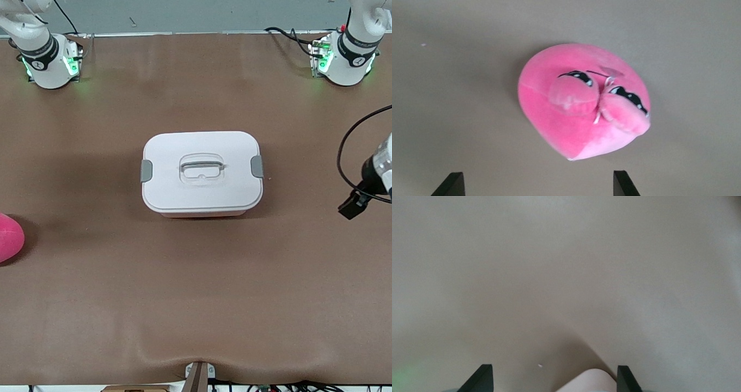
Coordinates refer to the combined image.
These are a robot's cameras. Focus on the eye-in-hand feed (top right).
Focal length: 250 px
Question: Are my finger tips less than 0.048 metres off from the toy at (580, 99)? Yes or no?
Answer: no

